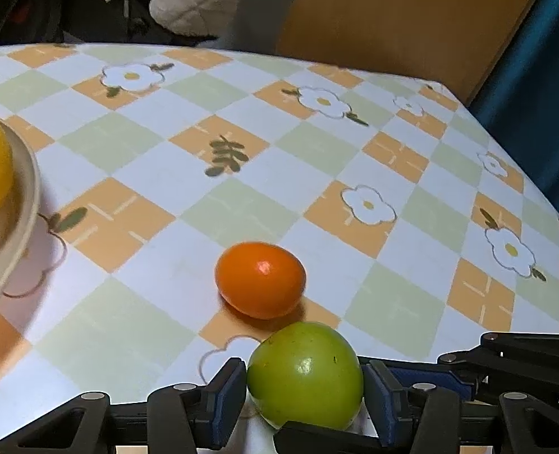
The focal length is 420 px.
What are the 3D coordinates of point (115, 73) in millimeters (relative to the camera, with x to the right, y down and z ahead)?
(-143, -136, 331)

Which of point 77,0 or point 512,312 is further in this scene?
point 77,0

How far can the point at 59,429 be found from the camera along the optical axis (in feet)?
0.254

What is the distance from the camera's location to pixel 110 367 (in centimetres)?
16.7

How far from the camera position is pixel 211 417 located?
0.323ft

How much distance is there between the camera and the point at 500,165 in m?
0.429

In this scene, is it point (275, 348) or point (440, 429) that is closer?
point (440, 429)

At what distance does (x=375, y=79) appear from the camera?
1.575 feet

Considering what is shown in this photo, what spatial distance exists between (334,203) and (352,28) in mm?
400

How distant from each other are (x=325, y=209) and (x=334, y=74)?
23.4cm

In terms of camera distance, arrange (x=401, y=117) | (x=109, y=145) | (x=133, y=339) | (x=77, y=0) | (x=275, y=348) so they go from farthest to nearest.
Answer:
(x=77, y=0) → (x=401, y=117) → (x=109, y=145) → (x=133, y=339) → (x=275, y=348)

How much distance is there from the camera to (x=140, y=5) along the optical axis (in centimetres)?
81.9

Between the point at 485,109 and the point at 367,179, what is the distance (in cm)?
38.7

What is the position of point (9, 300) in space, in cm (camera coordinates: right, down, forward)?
(-13.2, 3.2, 17.1)

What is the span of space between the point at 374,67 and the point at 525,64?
231mm

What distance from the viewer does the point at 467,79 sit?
575 millimetres

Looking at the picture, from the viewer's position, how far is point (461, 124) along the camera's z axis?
0.472 m

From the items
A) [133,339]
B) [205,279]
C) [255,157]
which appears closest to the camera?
[133,339]

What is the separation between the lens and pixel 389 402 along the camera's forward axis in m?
0.106

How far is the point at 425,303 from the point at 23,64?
0.384 metres

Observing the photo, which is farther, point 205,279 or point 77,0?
point 77,0

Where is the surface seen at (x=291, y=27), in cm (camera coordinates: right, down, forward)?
(1.4, -30.3, 58.7)

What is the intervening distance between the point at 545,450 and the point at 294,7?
0.627 metres
